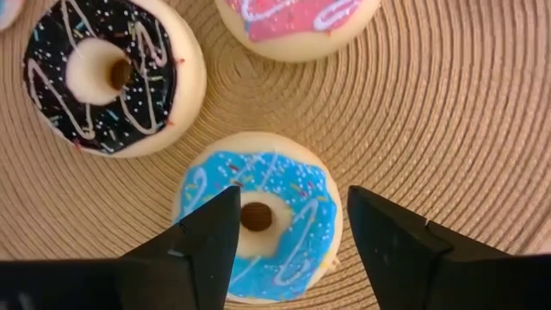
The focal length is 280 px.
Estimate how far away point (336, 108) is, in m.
0.144
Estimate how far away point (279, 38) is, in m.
0.120
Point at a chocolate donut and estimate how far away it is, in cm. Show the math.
Pixel: (108, 68)
Edge pixels: (23, 78), (205, 78)
Apparent size = 205 - 23 = 182 px
Real size ~ 7.9 cm
Distance = focal length * real size / apparent size = 280 * 7.9 / 182 = 12.2 cm
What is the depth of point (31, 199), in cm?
15.9
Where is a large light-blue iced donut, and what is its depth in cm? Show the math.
Pixel: (255, 160)
Edge pixels: (215, 143), (313, 283)
Apparent size = sqrt((313 - 215)**2 + (283 - 143)**2) = 171 px
Real size ~ 7.5 cm
Distance = focal length * real size / apparent size = 280 * 7.5 / 171 = 12.3 cm
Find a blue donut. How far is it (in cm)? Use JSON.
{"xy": [272, 278], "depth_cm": 12.1}
